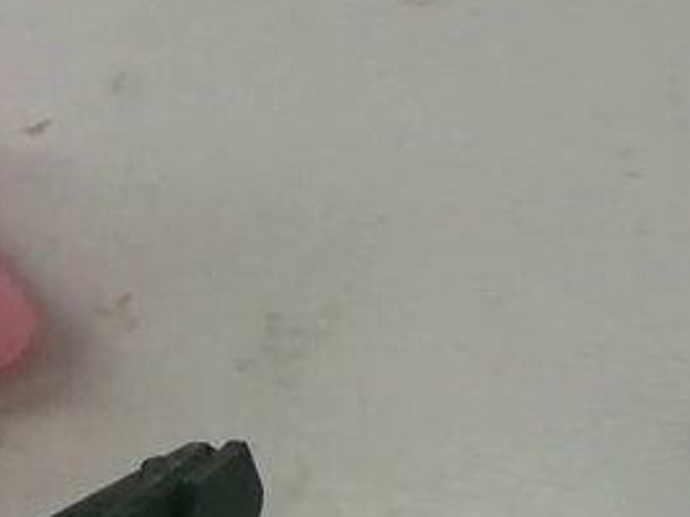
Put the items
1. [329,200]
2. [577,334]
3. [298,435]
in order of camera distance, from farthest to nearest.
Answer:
[329,200]
[298,435]
[577,334]

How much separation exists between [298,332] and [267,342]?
1.1 centimetres

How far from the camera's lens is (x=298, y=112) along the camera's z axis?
1.399ft

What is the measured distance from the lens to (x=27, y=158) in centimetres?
46.8

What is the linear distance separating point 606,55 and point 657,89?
0.024 m

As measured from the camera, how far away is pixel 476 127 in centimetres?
39.3

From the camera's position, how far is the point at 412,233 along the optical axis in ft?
1.261

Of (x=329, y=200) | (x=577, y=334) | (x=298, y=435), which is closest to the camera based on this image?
(x=577, y=334)

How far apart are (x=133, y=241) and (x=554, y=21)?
171mm

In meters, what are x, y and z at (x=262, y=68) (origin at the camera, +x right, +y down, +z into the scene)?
(-0.028, -0.071, 0.442)

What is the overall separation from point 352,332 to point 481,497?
0.074 metres

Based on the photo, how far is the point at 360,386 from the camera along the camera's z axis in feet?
1.205

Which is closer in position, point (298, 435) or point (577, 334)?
point (577, 334)

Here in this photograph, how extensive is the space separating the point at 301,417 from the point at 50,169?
0.156m

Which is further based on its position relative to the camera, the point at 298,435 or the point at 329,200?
the point at 329,200

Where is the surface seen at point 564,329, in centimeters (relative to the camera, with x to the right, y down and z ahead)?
(6.9, 2.2, 34.7)

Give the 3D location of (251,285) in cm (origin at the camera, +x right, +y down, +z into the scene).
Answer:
(-3.0, 1.0, 40.1)

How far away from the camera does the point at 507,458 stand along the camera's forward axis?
0.336 meters

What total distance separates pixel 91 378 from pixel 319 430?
0.090 metres

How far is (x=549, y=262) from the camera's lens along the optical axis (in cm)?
35.9

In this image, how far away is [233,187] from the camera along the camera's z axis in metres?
0.423

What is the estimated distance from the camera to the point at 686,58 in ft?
1.218
